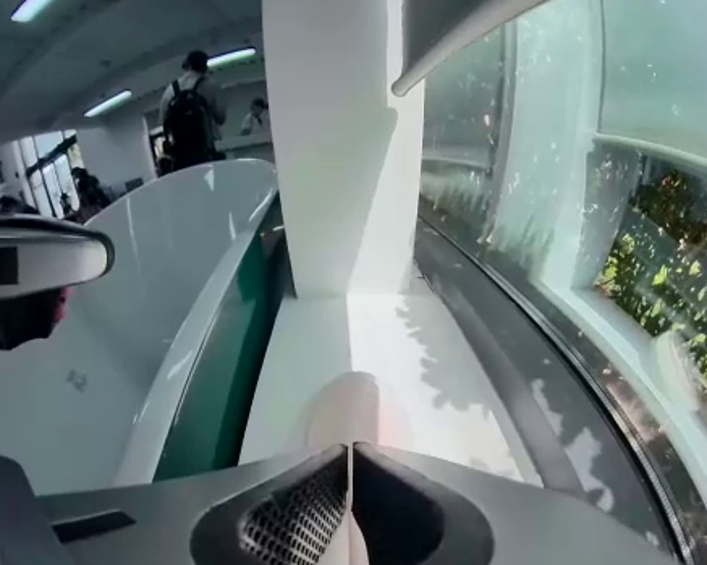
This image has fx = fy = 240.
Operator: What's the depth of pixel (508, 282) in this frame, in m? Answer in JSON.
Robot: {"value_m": 0.359}
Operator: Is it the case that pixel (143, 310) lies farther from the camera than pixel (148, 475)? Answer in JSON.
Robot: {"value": true}
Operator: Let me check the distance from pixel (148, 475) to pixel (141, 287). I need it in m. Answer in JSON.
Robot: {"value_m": 0.913}
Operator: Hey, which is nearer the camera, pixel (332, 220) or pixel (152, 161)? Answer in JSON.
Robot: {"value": "pixel (332, 220)"}
